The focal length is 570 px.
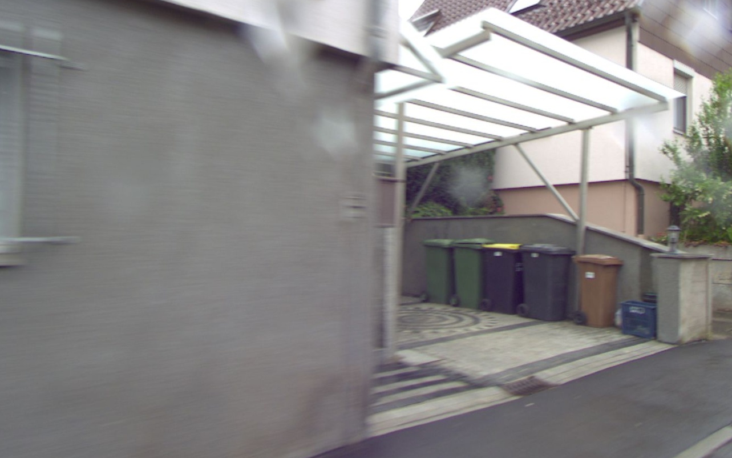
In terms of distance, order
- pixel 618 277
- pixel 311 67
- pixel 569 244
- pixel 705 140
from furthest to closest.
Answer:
1. pixel 705 140
2. pixel 569 244
3. pixel 618 277
4. pixel 311 67

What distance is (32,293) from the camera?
8.33 ft

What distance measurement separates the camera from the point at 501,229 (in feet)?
30.2

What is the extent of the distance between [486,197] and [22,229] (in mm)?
10478

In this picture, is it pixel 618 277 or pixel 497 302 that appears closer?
pixel 618 277

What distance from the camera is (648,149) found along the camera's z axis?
10210 mm

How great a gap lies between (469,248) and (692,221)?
4.62 m

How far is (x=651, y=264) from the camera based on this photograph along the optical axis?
282 inches

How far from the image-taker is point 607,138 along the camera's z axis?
10518mm

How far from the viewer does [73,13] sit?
2.63 m

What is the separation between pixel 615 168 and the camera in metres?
10.4

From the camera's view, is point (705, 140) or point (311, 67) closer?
point (311, 67)

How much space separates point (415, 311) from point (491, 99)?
3.24 metres

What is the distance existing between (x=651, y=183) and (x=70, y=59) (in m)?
10.3

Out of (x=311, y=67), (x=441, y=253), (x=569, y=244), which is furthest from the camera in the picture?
(x=441, y=253)

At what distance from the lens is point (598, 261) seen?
7.32 metres

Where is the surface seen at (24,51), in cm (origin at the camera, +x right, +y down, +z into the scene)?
(-145, -73, 254)

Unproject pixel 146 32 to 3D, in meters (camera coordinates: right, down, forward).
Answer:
(-1.05, -0.92, 2.83)

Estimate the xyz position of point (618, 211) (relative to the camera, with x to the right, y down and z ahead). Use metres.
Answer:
(4.81, -0.31, 10.41)

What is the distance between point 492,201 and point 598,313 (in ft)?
17.2

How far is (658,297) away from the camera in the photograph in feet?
21.9

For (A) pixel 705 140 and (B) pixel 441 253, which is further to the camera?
(A) pixel 705 140

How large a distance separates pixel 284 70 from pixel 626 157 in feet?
28.8
